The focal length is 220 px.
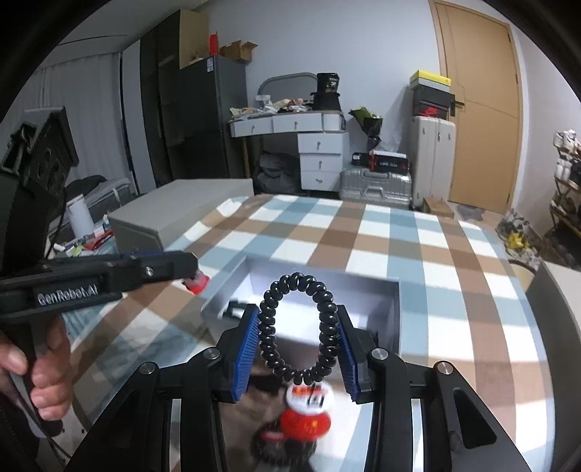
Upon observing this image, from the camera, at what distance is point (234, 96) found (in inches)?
65.87

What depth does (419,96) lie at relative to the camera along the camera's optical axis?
3.672 feet

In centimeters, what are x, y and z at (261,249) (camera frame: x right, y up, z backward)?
(-6.3, 0.4, -40.0)

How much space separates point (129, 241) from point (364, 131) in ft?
5.793

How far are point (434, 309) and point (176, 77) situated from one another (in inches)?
104.05

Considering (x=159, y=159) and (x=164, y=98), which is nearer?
(x=164, y=98)

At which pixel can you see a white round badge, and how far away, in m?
(308, 394), 0.172 m

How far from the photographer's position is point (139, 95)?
5.592 feet

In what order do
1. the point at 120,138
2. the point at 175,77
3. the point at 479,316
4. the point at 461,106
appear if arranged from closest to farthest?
the point at 479,316, the point at 461,106, the point at 175,77, the point at 120,138

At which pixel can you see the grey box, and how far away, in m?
[361,295], 0.247 m

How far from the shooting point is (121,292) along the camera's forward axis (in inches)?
3.28

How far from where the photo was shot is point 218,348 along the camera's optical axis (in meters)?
0.079

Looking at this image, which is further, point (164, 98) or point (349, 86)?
point (164, 98)

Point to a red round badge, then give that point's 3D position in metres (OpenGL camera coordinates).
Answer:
[305,423], at (0.007, -0.139, -0.143)

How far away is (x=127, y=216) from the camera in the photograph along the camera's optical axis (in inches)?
19.99

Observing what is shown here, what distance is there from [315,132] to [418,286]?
1.507 meters

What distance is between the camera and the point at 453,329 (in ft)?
0.718

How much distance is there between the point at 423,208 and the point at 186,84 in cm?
231.8

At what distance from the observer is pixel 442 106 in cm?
107.6

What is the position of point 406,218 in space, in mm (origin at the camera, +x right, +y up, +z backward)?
(258, 79, -480)

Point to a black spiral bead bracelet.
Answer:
(296, 327)
